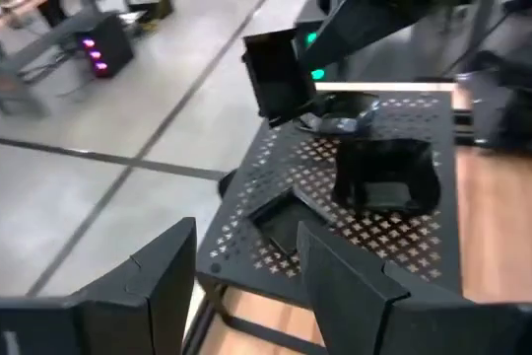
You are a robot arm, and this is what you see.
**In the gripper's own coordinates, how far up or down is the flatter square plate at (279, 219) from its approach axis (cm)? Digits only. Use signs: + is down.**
9.0

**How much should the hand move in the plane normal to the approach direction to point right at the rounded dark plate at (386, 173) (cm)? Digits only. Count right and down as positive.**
[15.5, 4.8]

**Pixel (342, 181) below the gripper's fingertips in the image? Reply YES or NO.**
NO.

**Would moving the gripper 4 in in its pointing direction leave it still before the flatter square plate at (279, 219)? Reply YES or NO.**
YES.

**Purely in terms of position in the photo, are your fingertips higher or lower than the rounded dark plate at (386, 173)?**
Lower.

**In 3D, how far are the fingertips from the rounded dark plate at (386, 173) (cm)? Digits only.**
26.5

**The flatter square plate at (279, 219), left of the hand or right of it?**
right

